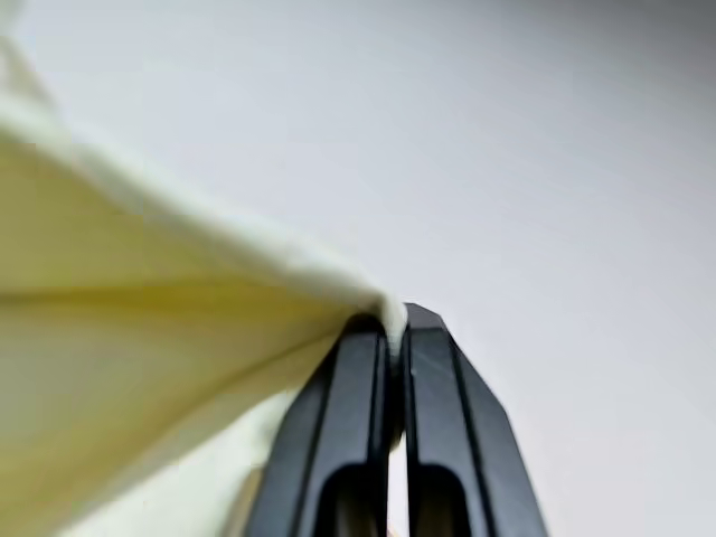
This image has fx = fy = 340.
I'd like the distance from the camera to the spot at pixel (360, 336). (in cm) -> ~7.1 centimetres.
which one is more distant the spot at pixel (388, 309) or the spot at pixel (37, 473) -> The spot at pixel (37, 473).
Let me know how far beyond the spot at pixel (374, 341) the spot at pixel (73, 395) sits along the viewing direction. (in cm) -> ~6.6 centimetres.
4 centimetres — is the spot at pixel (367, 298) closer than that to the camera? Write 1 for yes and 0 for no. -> 0
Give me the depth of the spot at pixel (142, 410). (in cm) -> ~13.4 centimetres.
